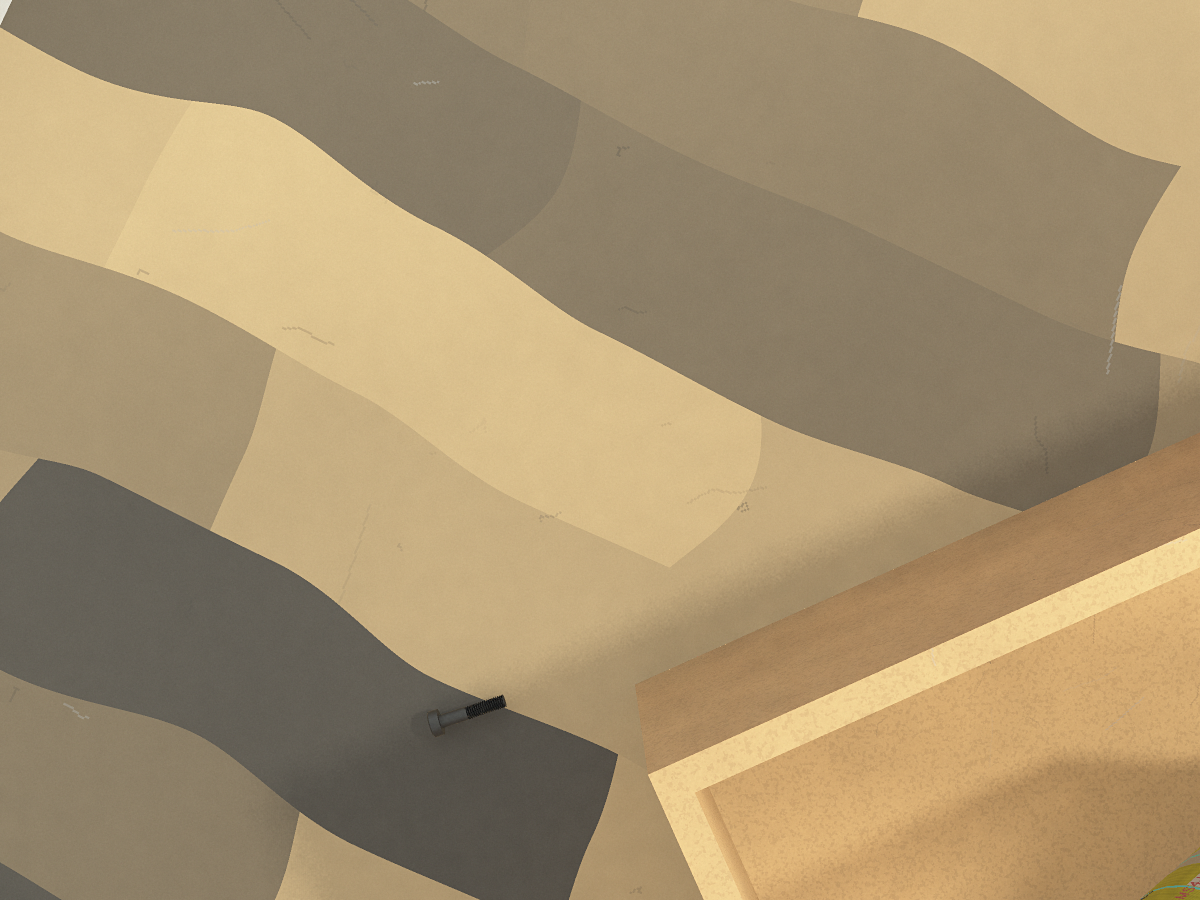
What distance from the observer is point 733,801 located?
1.435ft

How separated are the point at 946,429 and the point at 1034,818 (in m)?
0.114

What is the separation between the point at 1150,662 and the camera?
43.7cm

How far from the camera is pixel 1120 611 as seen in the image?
1.435 feet

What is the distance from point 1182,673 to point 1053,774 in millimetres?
47

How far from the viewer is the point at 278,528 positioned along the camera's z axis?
440mm

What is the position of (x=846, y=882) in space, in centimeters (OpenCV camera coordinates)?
(7.0, 12.4, 43.8)

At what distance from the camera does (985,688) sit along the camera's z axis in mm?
437

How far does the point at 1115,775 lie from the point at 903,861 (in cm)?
6.5

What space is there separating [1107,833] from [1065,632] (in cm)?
5.9

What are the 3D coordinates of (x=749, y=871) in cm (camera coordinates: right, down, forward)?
(4.3, 12.0, 43.8)

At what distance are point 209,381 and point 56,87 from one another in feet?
0.312

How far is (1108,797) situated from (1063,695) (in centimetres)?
3.2

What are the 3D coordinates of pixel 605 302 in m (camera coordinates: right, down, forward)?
(0.002, -0.042, 0.440)

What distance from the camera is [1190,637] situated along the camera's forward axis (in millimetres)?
437

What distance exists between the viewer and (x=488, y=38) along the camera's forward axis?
1.443 feet

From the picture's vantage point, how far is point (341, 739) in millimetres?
441

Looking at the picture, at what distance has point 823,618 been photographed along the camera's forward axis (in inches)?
16.19
